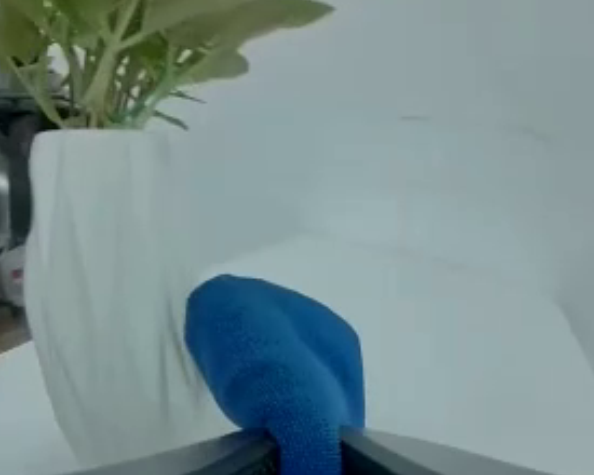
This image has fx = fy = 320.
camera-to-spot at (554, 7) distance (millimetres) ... 449
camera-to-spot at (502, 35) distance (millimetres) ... 512
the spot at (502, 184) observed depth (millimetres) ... 577
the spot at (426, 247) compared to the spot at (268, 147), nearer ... spot at (426, 247)
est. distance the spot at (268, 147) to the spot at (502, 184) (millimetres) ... 537
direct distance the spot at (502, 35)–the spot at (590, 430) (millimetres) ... 666
